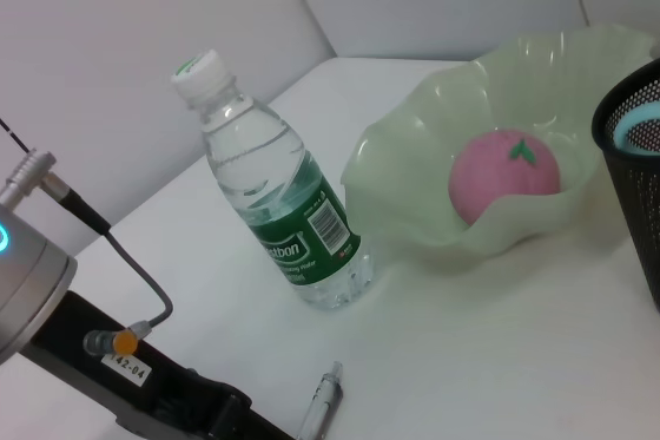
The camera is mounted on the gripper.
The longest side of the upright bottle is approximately 7.1 inches.
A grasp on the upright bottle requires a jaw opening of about 2.3 inches.
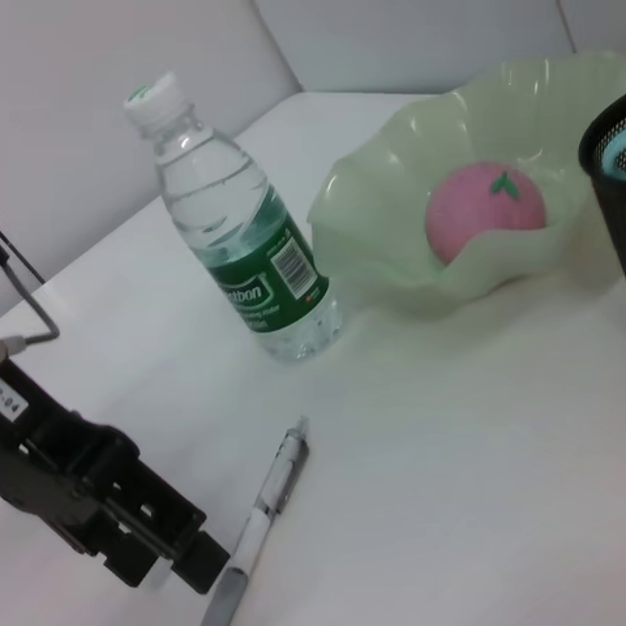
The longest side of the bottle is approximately 7.0 inches.
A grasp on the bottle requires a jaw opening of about 2.3 inches.
